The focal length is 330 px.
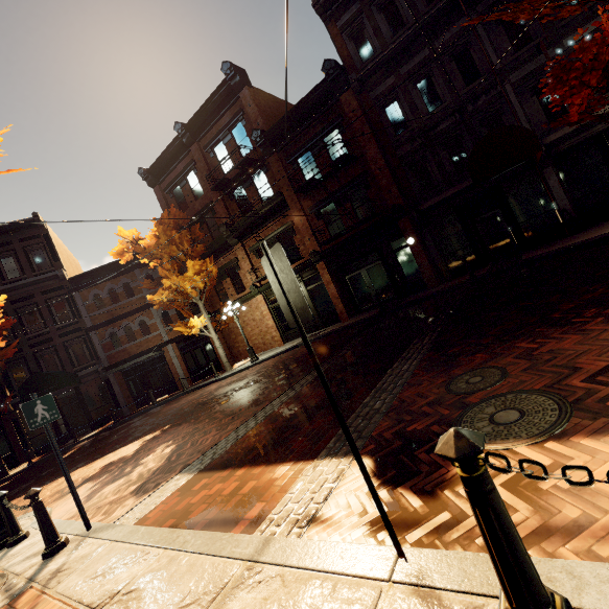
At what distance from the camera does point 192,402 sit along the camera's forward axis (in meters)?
14.7

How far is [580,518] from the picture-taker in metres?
1.93

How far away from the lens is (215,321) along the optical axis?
23796mm

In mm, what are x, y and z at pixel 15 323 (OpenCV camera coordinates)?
(-17911, 1131, 21127)

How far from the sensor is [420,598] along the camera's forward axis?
5.77 ft

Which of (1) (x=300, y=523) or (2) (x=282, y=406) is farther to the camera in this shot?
(2) (x=282, y=406)

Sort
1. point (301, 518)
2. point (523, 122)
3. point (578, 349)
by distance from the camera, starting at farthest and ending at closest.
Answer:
point (523, 122)
point (578, 349)
point (301, 518)

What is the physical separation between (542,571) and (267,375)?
11329mm

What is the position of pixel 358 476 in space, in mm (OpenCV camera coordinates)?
(539, 1702, 3360)

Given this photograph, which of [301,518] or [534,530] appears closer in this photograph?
[534,530]

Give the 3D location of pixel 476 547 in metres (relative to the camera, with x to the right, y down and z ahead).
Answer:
(1.04, 1.47, 2.05)

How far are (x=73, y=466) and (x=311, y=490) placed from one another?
1258 cm

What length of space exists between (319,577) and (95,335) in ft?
80.3

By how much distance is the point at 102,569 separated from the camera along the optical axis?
356 cm

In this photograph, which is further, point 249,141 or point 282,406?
point 249,141

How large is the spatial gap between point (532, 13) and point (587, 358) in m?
11.2

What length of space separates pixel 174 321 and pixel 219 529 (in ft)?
69.9

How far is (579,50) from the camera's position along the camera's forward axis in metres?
7.52

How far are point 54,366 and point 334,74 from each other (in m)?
23.4

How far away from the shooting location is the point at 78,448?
16.9 meters

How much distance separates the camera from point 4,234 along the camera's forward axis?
851 inches

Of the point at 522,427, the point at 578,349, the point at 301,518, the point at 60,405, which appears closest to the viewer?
the point at 522,427

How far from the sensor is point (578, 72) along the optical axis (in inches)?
306
